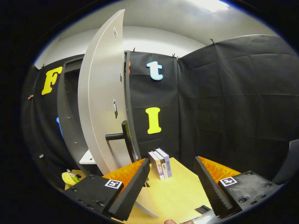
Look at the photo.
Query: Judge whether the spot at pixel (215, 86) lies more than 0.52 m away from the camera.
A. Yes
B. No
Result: A
